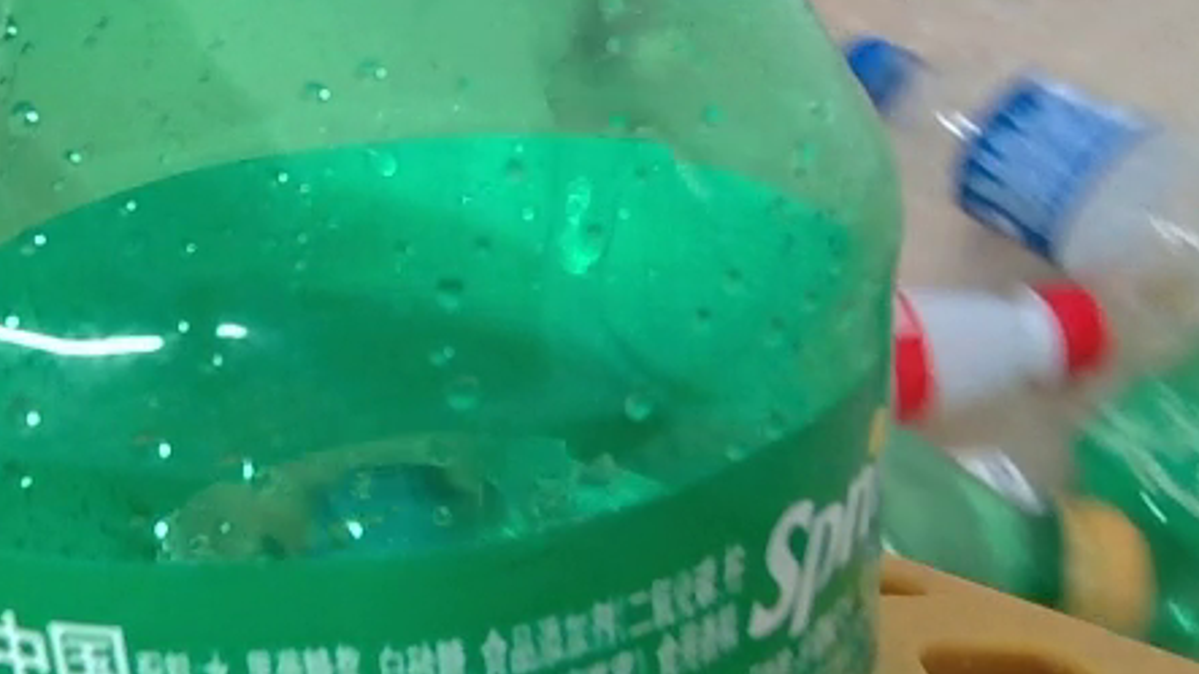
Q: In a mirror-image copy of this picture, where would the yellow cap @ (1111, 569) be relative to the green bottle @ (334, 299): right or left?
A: Left.
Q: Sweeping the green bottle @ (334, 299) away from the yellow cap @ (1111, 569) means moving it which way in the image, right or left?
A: Left.
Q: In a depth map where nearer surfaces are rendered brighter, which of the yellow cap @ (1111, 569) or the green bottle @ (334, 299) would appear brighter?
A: The green bottle.
